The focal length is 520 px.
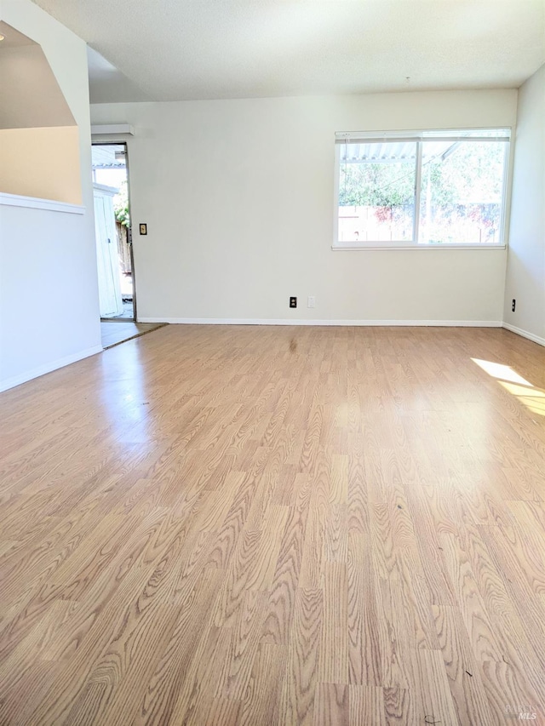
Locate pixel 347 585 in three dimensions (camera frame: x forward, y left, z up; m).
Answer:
(1.23, -0.18, -0.53)

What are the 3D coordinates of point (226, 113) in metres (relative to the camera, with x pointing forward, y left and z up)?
(5.62, 0.49, 2.71)

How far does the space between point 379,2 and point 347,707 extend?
3898 mm

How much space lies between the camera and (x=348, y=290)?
5777 millimetres

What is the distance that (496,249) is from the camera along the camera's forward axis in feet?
18.2

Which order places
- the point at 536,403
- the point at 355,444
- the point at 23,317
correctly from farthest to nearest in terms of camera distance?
the point at 23,317, the point at 536,403, the point at 355,444

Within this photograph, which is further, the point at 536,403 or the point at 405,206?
the point at 405,206

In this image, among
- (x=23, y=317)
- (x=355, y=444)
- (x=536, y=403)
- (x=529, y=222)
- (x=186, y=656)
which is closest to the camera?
(x=186, y=656)

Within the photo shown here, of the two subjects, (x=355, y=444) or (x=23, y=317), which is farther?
(x=23, y=317)

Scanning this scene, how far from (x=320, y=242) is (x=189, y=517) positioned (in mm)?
4584

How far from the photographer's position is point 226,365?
3770 mm

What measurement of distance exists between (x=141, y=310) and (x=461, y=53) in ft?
13.5

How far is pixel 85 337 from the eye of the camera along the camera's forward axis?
419 cm

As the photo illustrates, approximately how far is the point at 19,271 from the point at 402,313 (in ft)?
12.9

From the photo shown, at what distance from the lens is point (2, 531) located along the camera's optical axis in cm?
150

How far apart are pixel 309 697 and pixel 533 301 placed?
473 cm

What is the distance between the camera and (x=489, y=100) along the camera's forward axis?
17.3ft

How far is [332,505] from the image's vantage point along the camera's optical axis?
164 cm

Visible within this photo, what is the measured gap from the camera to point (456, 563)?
1.32m

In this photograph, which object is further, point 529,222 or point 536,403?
point 529,222

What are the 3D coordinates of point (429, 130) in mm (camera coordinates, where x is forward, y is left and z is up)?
(5387, -1635, 2419)

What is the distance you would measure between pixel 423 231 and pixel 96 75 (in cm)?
360

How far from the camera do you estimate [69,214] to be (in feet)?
12.7
